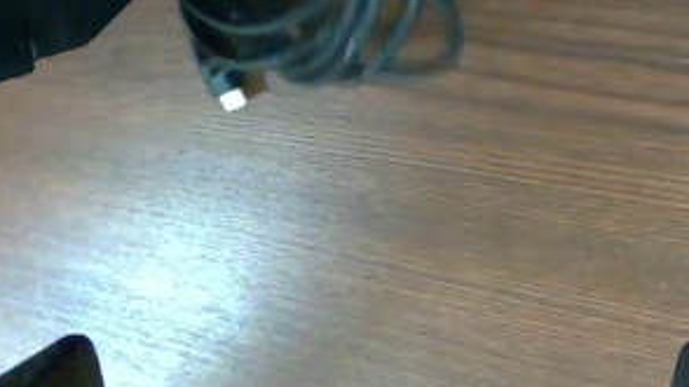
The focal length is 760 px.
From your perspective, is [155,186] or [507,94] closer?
[507,94]

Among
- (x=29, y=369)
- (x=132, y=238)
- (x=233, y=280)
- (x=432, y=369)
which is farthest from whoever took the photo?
(x=132, y=238)

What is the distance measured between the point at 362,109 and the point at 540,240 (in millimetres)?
81

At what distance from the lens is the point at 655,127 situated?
9.32 inches

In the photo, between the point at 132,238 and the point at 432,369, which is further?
the point at 132,238

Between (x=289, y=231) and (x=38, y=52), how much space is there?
134 millimetres

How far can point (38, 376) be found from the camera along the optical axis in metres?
0.085

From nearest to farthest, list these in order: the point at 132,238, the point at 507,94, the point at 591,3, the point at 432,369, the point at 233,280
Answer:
the point at 591,3
the point at 507,94
the point at 432,369
the point at 233,280
the point at 132,238

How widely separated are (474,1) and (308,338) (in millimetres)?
162

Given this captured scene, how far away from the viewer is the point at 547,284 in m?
0.273

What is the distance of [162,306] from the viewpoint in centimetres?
37.1

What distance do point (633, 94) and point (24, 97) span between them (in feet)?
0.934

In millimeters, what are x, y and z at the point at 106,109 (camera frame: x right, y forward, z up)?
(-108, 350, 39)

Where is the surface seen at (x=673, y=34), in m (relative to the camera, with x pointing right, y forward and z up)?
(0.101, 0.225, 0.049)

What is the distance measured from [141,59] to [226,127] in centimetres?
5.0

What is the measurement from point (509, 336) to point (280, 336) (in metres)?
0.105

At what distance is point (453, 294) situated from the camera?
0.292 m

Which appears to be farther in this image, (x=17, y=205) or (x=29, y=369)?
(x=17, y=205)

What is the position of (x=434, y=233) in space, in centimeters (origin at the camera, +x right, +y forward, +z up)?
(3.4, 28.8, -1.5)

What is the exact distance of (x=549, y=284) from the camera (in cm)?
27.2

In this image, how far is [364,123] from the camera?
11.32 inches

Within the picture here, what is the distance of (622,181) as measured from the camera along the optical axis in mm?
247

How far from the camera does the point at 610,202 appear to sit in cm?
25.2
